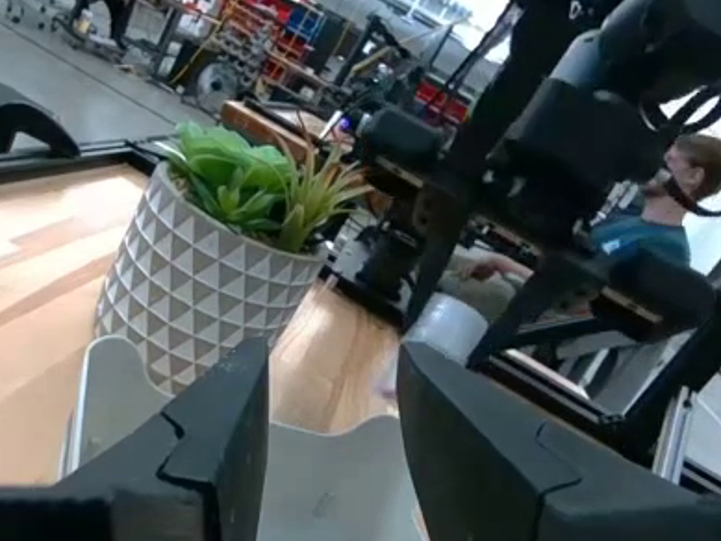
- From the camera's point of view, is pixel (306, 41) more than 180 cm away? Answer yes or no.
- yes
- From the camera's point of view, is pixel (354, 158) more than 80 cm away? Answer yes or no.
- no
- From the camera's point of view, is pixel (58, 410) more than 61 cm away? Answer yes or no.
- no
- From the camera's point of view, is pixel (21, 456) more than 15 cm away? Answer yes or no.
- yes
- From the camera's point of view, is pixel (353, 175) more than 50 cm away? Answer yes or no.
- no
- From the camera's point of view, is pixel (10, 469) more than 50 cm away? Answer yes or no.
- no
